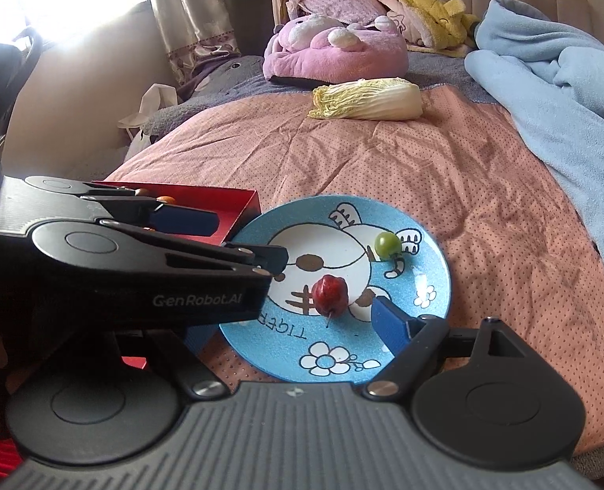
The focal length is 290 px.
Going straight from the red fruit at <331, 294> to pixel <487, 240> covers 17.6 centimeters.
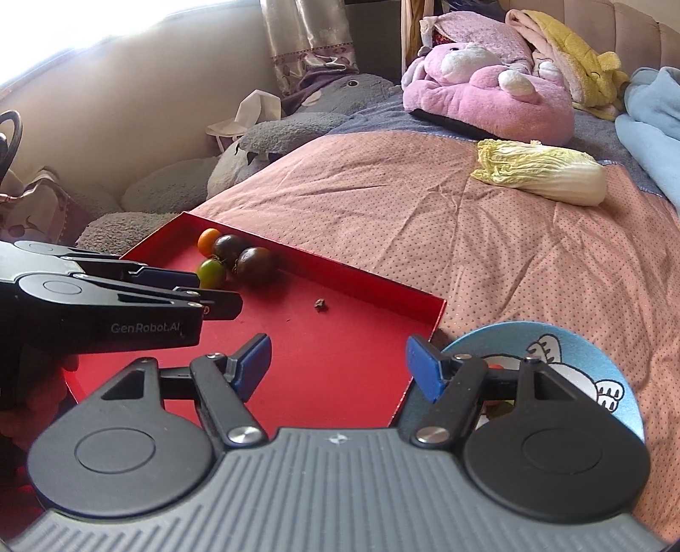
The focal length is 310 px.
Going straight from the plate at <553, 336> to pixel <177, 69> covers 143.6 centimeters.
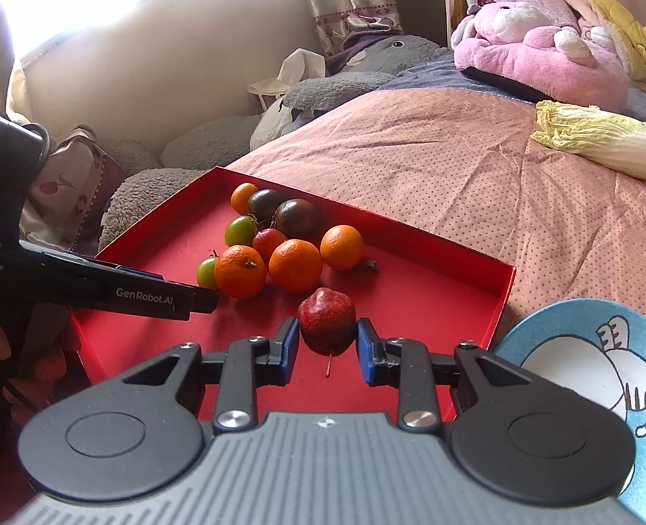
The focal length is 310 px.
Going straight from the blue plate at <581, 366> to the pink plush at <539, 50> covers 49.4 centimeters.
